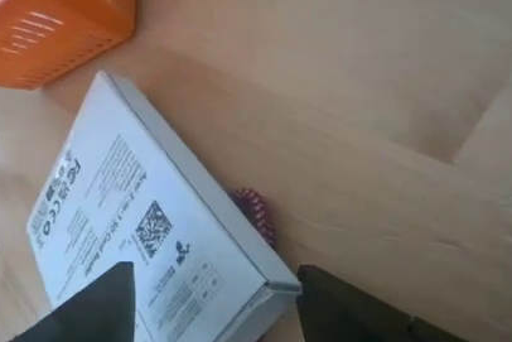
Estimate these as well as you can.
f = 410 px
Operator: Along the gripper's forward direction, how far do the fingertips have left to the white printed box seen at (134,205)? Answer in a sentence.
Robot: Depth-wise, along the approach, the white printed box seen at (134,205) lies in front of the fingers by 26 mm.
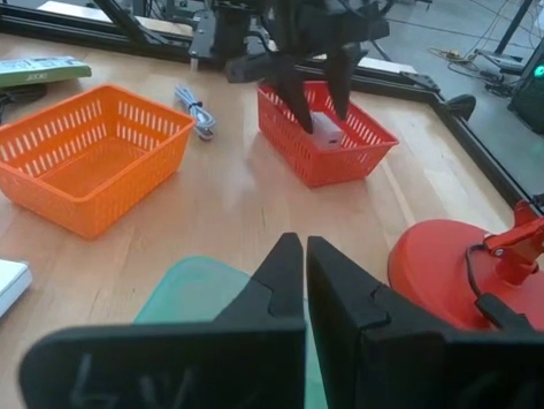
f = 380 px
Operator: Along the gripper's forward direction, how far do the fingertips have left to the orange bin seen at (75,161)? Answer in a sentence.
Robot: Depth-wise, along the approach, the orange bin seen at (75,161) lies in front of the fingers by 259 mm.
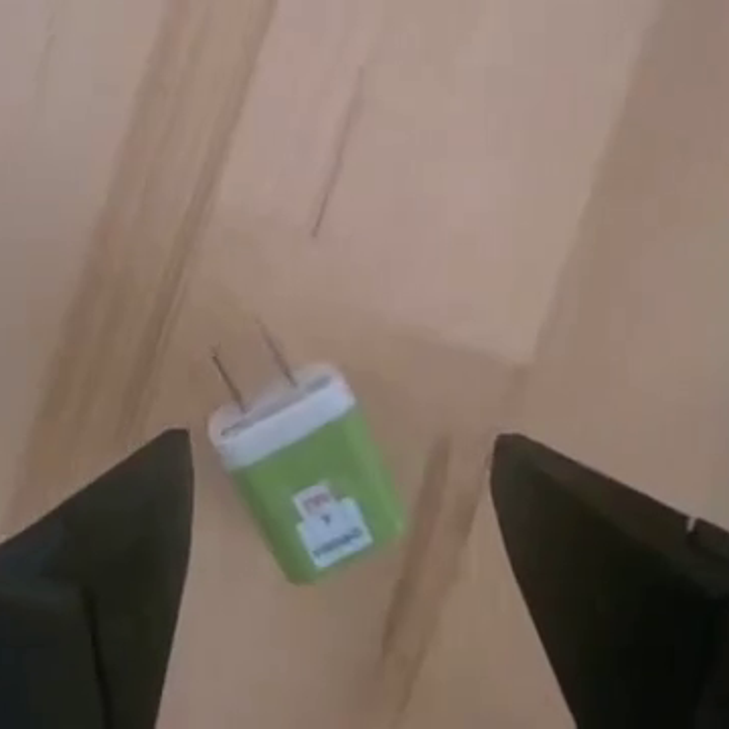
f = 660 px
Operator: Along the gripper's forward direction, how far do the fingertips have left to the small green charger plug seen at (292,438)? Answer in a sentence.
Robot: Depth-wise, along the approach, the small green charger plug seen at (292,438) lies in front of the fingers by 29 mm.
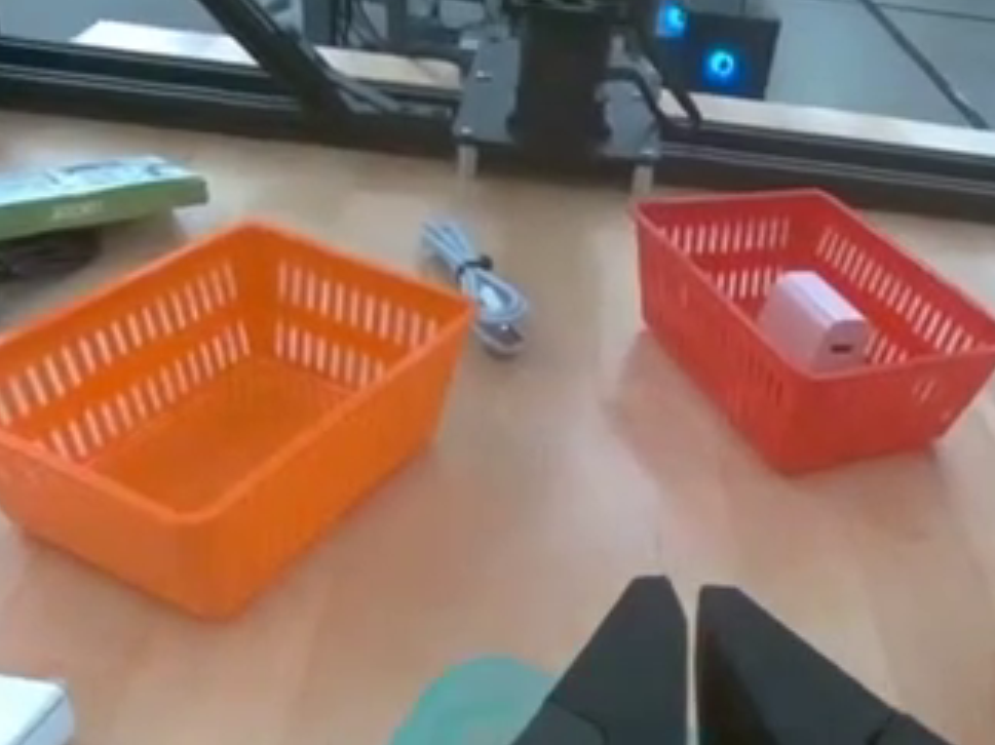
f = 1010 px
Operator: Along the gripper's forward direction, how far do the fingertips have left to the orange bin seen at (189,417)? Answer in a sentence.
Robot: Depth-wise, along the approach, the orange bin seen at (189,417) lies in front of the fingers by 275 mm.
